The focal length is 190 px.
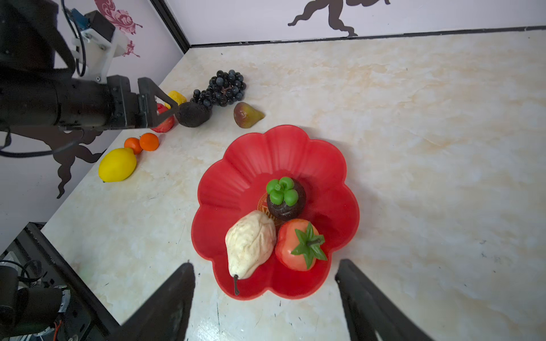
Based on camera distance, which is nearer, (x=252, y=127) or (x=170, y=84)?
(x=252, y=127)

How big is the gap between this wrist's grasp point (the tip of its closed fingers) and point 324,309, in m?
0.211

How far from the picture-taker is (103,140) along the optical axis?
2.053ft

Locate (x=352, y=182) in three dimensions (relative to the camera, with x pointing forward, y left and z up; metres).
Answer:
(0.314, -0.142, -0.028)

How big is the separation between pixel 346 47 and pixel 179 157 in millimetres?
484

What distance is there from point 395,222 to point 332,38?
485 mm

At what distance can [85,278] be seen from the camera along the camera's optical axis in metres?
0.381

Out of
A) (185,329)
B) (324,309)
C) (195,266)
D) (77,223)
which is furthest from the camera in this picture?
(77,223)

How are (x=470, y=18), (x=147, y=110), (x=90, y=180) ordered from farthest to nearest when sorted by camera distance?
(x=90, y=180) > (x=470, y=18) > (x=147, y=110)

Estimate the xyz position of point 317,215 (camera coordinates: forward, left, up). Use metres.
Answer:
(0.300, -0.080, -0.075)

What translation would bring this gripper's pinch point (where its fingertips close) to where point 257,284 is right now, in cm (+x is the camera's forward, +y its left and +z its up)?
(14.8, 1.2, -9.3)

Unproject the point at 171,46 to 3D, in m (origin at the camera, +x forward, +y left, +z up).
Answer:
(0.743, 0.365, 0.426)

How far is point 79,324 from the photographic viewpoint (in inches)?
12.86

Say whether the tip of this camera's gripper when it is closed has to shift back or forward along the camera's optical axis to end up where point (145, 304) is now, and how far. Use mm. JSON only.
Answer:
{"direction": "back", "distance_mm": 27}

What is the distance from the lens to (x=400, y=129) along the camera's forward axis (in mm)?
332

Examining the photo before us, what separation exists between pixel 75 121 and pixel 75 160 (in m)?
0.483

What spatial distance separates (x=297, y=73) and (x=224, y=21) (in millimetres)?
350

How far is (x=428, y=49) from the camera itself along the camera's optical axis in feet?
1.296

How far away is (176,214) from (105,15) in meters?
0.614

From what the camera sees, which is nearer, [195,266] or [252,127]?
[195,266]

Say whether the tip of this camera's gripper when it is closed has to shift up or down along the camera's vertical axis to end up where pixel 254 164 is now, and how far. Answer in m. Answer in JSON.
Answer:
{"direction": "up", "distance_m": 0.051}

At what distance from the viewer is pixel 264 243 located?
25.8 cm

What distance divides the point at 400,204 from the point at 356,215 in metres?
0.090

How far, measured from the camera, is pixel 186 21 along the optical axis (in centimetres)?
69.9

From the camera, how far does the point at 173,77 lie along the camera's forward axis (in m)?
0.672

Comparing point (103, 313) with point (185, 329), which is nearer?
point (185, 329)

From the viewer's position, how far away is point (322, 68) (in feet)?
1.523
